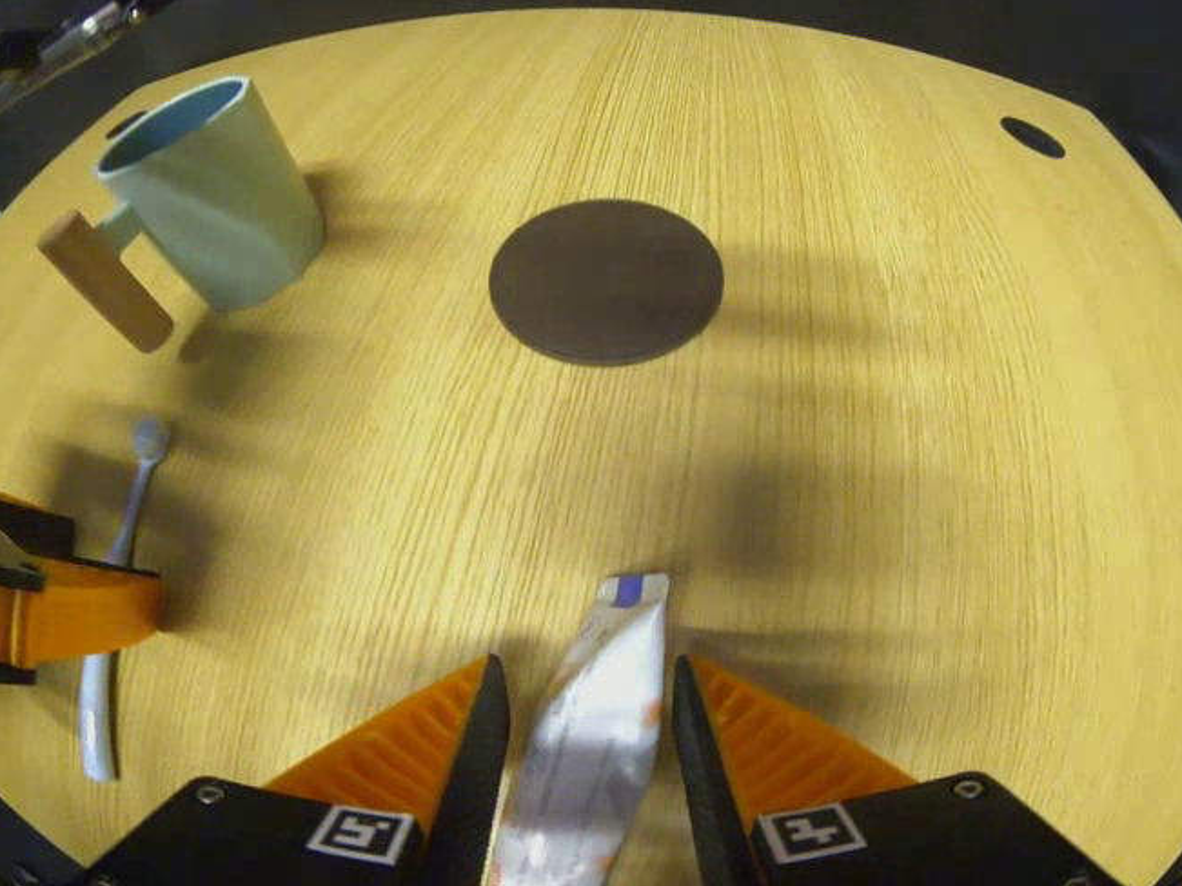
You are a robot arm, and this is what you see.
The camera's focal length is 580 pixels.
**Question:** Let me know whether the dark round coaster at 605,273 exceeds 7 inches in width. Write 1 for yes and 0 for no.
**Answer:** 0

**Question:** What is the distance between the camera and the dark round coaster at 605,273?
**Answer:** 8.3 inches

